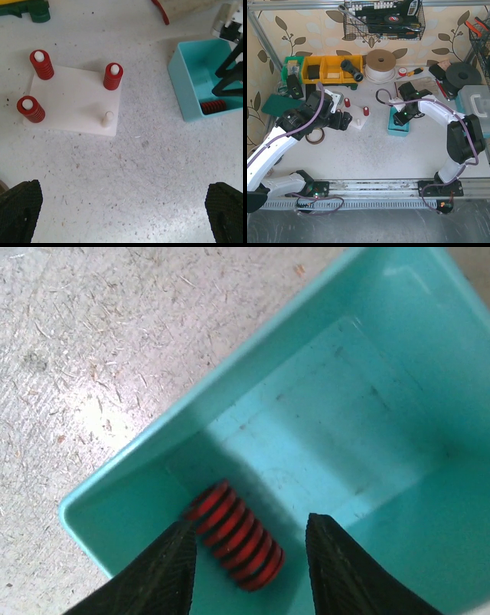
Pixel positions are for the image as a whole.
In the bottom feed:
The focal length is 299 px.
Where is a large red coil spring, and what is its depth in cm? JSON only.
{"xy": [234, 536], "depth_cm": 14.1}
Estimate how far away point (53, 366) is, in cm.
16.6
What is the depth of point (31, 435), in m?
0.176
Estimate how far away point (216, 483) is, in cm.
15.8
